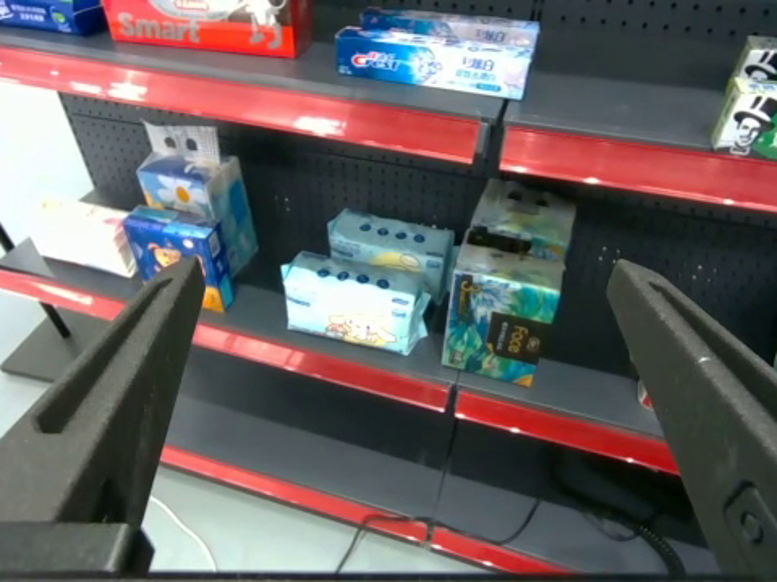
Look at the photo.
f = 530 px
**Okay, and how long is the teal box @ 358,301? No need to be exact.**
0.21 m

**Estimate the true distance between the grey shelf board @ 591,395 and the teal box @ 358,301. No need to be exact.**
0.36 m

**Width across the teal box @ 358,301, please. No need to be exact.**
0.12 m

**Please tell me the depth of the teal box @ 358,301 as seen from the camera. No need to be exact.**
0.76 m

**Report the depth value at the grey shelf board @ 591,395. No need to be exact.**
0.75 m

